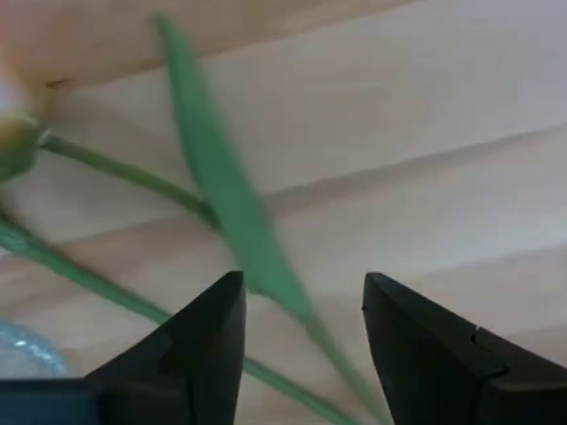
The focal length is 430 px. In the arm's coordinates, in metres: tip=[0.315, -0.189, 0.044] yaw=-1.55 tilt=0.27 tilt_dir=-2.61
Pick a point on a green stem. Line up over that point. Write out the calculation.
Green stem: at (129, 172)
Spot straight below the gripper: (280, 203)
Gap right in the image ≈ -0.049 m
Gap up in the image ≈ 0.013 m
Image right, in the arm's axes = (cos(yaw), sin(yaw)) = (cos(-1.55), sin(-1.55)) = (0.021, -1.000)
Image up, in the arm's axes = (-sin(yaw), cos(yaw)) = (1.000, 0.021)
Move = gap right · image right + gap up · image up = -0.049 · (0.021, -1.000) + 0.013 · (1.000, 0.021) = (0.012, 0.049) m
Target = tip + move = (0.315, -0.189) + (0.012, 0.049) = (0.327, -0.140) m
Length of the move = √(0.012² + 0.049²) = 0.050 m
Lined up before the move (within 0.02 m)? 0.050 ≥ 0.02, so no
